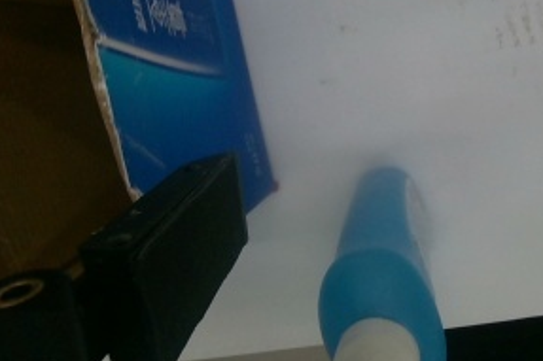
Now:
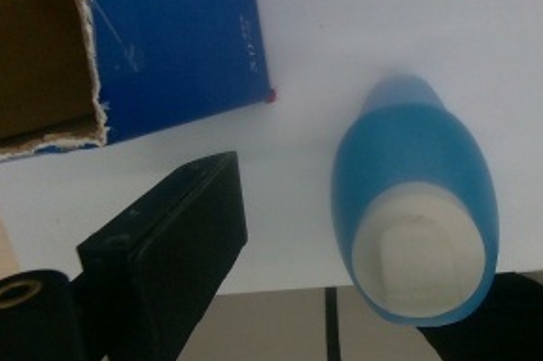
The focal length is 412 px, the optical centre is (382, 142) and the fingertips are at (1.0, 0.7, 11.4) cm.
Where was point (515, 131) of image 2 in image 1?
[486, 203]
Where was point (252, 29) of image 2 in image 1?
[256, 140]
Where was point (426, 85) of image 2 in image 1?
[404, 173]
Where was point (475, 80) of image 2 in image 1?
[448, 164]
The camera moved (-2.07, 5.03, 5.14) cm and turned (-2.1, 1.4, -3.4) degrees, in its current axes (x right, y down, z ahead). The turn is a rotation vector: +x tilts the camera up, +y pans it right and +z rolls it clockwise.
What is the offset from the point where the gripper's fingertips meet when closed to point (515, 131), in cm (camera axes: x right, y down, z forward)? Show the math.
Same point in image 1: (486, 203)
Lens distortion: small
With the camera's turn undone = (486, 203) rotated by (2.1, -1.4, 3.4) degrees = (472, 193)
Disparity in y = 193 − 131 = 62 px
Pixels from centre = 193 − 142 = 51 px
Depth = (focal length × move down − pixels from centre × move ahead) / disparity = (412 × 5.03 − 51 × 5.14) / 62 = (2072.36 − 262.14) / 62 = 1810.22 / 62 = 29.2 cm
Right of the camera = (x − centre x) × depth / focal length = (515 − 382) × 29.2 / 412 = 9.4 cm
Down from the camera = (y − centre y) × depth / focal length = (131 − 142) × 29.2 / 412 = -0.8 cm
Offset = (right, down, depth) − fingertips = (9.4, -0.8, 29.2) − (1.0, 0.7, 11.4) = (8.4, -1.5, 17.8) cm
Would closing now pinch that exact spot? no
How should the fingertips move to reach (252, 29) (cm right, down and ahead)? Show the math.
Same point in image 1: (256, 140)
Lens distortion: small
With the camera's turn undone = (256, 140) rotated by (2.1, -1.4, 3.4) degrees = (246, 117)
Disparity in y = 117 − 29 = 88 px
Pixels from centre = 117 − 142 = -25 px
Depth = (focal length × move down − pixels from centre × move ahead) / disparity = (412 × 5.03 − (-25) × 5.14) / 88 = (2072.36 − (-128.5)) / 88 = 2200.86 / 88 = 25.0 cm
Right of the camera = (x − centre x) × depth / focal length = (252 − 382) × 25.0 / 412 = -7.9 cm
Down from the camera = (y − centre y) × depth / focal length = (29 − 142) × 25.0 / 412 = -6.9 cm
Offset = (right, down, depth) − fingertips = (-7.9, -6.9, 25.0) − (1.0, 0.7, 11.4) = (-8.9, -7.6, 13.6) cm
Would closing now pinch that exact spot? no
